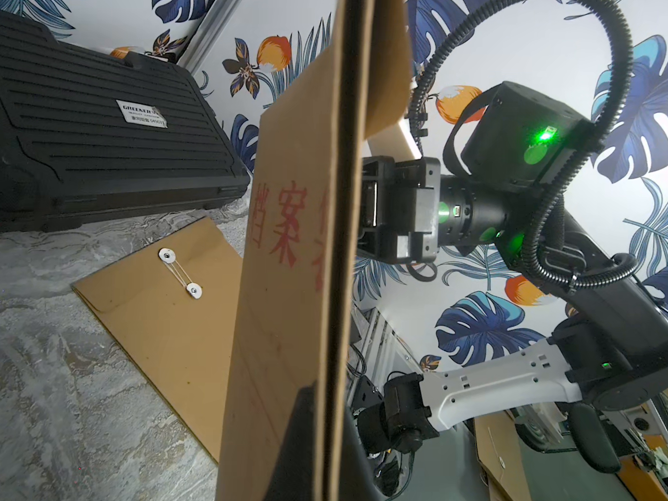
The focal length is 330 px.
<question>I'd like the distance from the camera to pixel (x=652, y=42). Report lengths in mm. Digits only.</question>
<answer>515</answer>
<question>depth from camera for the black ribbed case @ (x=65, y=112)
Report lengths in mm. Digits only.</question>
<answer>382</answer>
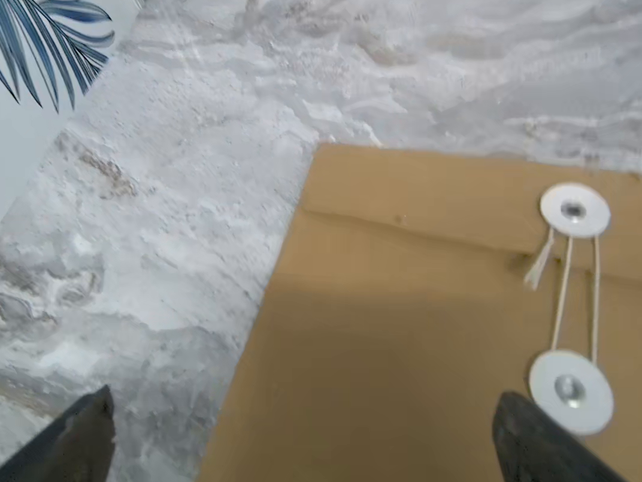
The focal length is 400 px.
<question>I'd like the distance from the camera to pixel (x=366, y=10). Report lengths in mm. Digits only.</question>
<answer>279</answer>
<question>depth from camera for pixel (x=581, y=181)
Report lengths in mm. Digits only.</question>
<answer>180</answer>
